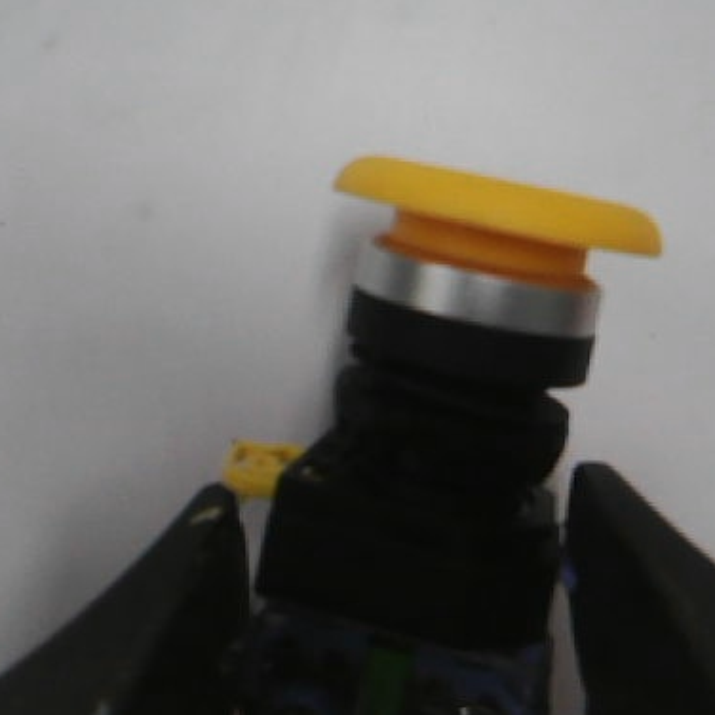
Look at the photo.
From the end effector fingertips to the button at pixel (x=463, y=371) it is 2.7 centimetres.
